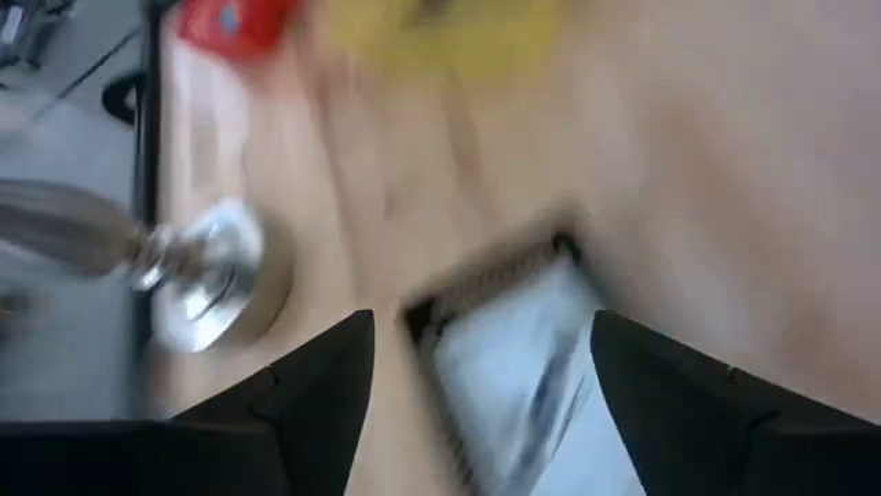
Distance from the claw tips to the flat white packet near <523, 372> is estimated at 126 mm.
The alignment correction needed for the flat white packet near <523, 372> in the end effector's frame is 29 mm to the right and 78 mm down.
